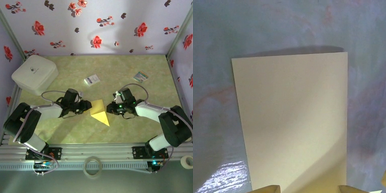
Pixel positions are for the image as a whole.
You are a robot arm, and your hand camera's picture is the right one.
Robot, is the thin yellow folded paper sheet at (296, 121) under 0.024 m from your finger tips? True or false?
False
